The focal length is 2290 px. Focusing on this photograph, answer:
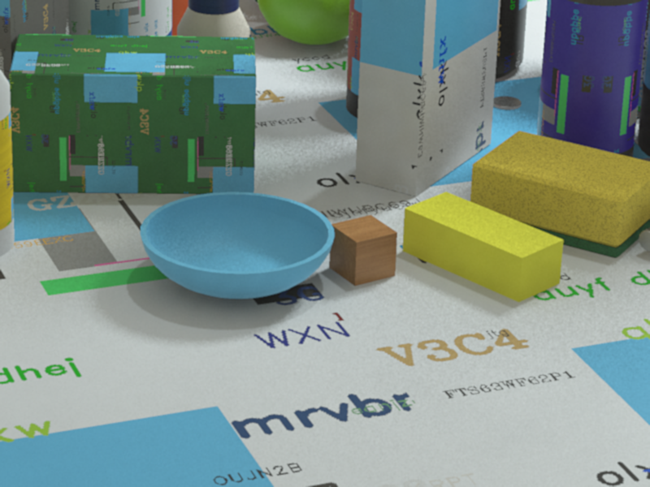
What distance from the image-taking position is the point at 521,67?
1480mm

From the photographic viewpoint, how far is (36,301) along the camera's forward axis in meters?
1.155

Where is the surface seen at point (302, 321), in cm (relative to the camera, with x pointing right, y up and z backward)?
(-1.1, -3.9, -114.5)

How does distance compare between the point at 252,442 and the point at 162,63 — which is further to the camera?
the point at 162,63

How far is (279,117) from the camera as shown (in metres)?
1.390

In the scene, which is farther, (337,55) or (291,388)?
(337,55)

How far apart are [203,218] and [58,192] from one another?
107 millimetres

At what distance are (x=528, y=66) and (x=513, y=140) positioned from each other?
0.708 ft

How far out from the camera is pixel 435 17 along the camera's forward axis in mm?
1253

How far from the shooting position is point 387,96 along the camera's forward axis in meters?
1.273

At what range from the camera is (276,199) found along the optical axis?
47.77 inches

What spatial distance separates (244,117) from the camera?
1.263 m

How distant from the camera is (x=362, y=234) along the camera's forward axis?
3.871 ft

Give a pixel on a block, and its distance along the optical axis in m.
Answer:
(483, 246), 1.178 m

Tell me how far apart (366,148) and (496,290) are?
0.151m

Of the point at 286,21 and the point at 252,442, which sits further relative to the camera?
the point at 286,21

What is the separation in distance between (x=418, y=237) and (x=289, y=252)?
0.069 meters

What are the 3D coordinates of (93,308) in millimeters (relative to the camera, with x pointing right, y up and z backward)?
(-116, -33, -1151)

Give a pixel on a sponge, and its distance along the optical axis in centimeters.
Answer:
(566, 191), 122.2 centimeters
